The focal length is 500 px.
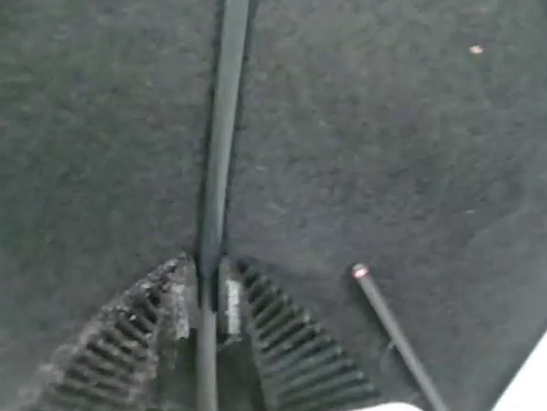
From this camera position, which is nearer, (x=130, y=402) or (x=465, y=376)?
(x=130, y=402)

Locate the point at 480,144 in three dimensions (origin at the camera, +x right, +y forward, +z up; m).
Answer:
(0.045, 0.114, 0.013)

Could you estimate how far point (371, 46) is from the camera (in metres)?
0.103

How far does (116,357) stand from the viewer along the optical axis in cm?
9.1

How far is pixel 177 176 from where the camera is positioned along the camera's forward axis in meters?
0.107

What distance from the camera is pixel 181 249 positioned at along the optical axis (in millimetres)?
114

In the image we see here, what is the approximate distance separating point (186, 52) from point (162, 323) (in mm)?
54

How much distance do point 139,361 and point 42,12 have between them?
0.068 m

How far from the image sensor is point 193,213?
11.1 centimetres

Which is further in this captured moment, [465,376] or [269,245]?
[465,376]

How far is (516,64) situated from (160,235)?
84 mm

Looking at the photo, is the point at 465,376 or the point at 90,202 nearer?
the point at 90,202

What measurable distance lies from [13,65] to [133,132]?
0.026m

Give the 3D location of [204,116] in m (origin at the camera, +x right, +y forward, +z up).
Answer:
(-0.014, 0.103, 0.018)

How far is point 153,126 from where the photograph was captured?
103 millimetres

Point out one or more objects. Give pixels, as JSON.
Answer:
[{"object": "black cord", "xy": [224, 115]}]

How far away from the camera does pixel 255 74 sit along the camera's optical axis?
0.333ft

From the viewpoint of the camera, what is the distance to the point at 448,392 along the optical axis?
0.458 ft
